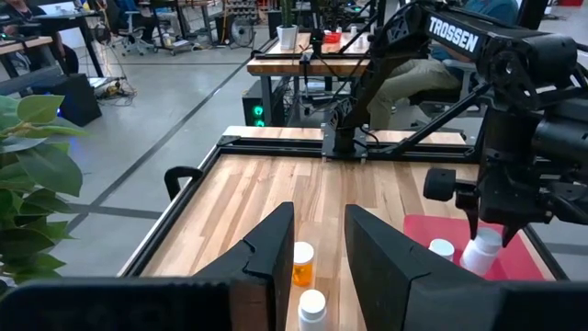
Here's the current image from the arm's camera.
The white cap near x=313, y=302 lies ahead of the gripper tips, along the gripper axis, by 22.5 cm.
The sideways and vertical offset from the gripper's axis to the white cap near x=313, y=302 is 1.3 cm to the right and 25.8 cm down.
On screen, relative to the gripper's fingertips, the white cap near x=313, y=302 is lower.
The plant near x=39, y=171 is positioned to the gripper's left.
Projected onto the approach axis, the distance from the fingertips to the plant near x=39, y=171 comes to 5.9 cm.
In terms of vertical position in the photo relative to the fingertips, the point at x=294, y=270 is further down.
